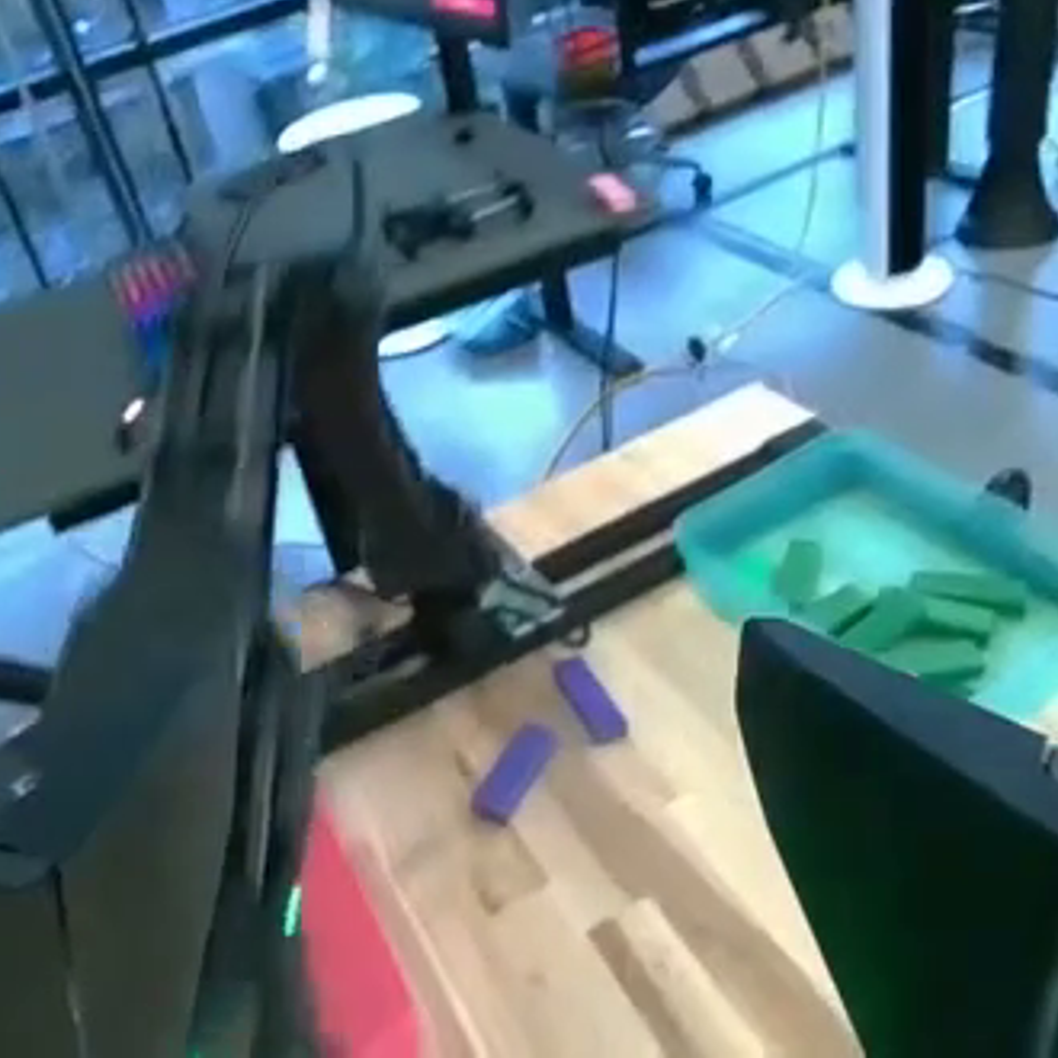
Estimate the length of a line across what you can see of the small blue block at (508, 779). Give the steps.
Physical size ≈ 7.5 cm
Opposite edges: (484, 815), (545, 728)
Size in pixels = √((545 − 484)² + (815 − 728)²) = 106 px
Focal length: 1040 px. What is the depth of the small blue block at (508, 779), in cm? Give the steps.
Distance = focal length × physical size / size in pixels = 1040 × 7.5 / 106 = 73.6 cm
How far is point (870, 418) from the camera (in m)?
2.349
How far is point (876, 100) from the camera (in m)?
2.478
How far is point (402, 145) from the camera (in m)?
1.440
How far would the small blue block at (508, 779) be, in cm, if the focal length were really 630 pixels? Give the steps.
Distance = focal length × physical size / size in pixels = 630 × 7.5 / 106 = 44.6 cm
